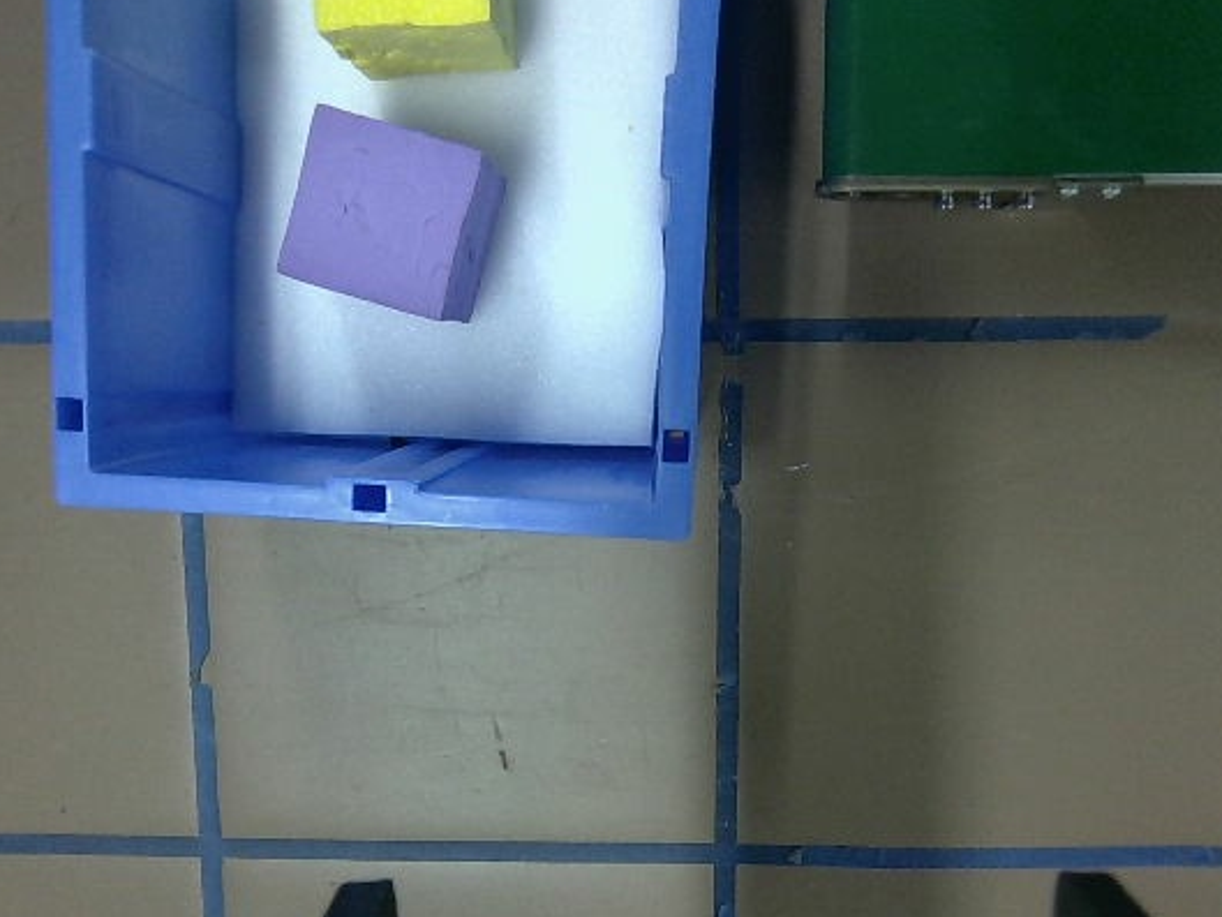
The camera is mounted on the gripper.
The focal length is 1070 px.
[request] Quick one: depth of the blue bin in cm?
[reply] 36.3
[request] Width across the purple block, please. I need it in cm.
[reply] 7.0
